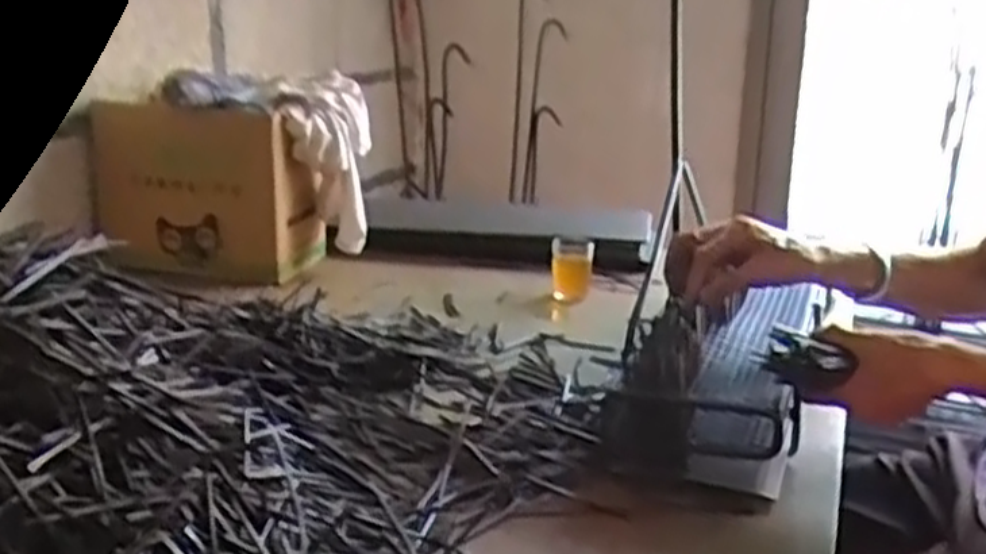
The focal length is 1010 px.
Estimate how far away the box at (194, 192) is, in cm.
141.9
